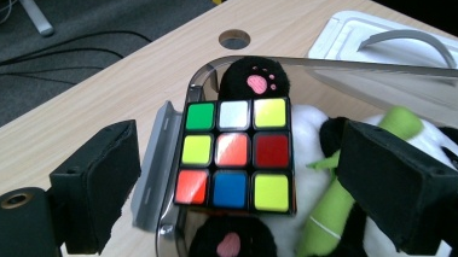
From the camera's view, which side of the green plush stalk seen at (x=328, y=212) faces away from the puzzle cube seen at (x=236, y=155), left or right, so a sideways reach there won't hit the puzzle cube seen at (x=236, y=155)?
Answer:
right
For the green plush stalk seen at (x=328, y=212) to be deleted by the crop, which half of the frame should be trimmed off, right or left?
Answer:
right
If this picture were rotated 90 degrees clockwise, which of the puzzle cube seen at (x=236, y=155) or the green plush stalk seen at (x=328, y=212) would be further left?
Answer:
the green plush stalk
